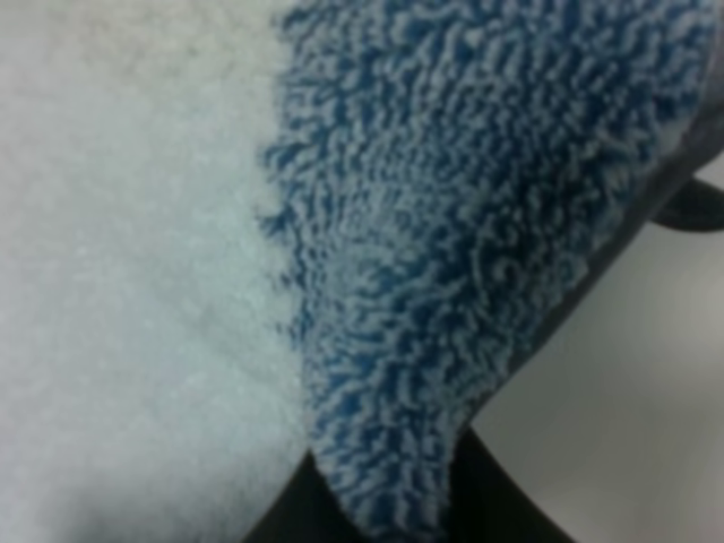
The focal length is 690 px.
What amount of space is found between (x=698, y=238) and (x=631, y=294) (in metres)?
0.031

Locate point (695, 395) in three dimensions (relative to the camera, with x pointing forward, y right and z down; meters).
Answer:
(0.270, 0.128, 0.047)

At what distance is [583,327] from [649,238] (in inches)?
1.51

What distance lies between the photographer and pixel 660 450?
0.895ft

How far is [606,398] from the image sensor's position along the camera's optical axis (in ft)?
0.841

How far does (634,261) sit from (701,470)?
10.4 centimetres

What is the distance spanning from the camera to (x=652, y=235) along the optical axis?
24.1cm

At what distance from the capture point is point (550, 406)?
0.249 m

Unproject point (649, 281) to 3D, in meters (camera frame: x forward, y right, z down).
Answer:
(0.247, 0.101, 0.002)

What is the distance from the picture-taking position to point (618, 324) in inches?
9.76

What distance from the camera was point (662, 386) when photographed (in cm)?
26.3

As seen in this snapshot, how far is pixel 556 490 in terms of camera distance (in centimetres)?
26.2

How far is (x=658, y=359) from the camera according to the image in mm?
259

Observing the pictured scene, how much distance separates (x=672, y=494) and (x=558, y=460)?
62mm

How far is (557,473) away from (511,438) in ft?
0.090

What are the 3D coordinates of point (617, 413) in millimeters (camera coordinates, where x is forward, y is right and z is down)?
(260, 95, 52)

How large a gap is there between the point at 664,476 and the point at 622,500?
0.020 m

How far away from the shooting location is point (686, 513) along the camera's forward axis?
28.8 cm
